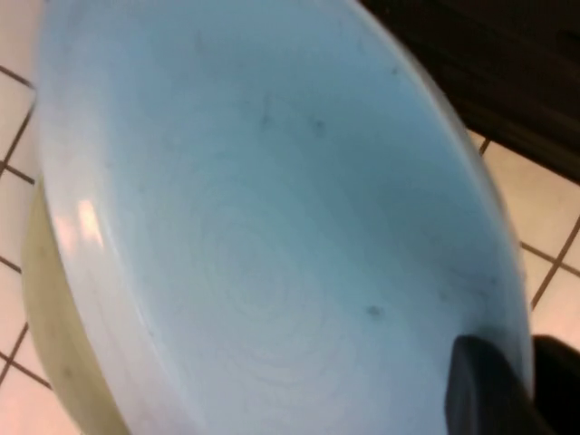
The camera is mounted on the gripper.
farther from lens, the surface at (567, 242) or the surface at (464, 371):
the surface at (567, 242)
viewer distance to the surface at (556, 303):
230 mm
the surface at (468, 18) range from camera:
235 mm
